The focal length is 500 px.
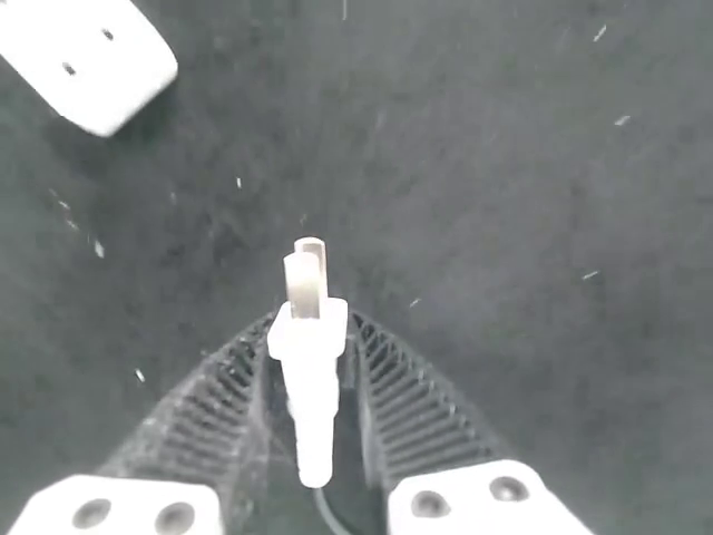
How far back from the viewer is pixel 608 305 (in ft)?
0.502

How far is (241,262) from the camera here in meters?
0.143

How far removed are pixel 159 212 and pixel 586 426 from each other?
0.459 ft

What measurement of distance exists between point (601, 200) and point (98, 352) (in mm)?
151

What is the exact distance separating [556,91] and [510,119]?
0.63 inches

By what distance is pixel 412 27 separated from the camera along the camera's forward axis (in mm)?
145

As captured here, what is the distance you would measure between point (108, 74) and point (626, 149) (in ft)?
0.472

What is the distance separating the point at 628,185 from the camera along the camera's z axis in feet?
0.500

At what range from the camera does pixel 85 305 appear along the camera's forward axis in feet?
0.457

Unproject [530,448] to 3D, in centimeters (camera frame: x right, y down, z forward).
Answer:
(5.4, 5.7, 15.2)

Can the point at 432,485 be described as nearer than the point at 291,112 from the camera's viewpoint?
Yes

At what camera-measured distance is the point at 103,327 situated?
14.0 centimetres

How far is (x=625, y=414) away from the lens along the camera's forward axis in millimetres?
154

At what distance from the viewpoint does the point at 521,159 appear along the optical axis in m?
0.149

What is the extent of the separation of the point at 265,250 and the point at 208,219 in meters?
0.018

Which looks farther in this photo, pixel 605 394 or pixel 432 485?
pixel 605 394

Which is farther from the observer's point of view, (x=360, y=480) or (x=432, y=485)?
(x=360, y=480)

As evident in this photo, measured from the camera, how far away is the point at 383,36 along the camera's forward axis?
5.67 inches

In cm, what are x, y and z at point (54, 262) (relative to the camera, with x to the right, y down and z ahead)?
(-8.1, 0.1, 13.8)

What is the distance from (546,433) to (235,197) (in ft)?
0.377

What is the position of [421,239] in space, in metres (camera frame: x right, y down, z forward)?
(0.021, -0.006, 0.147)
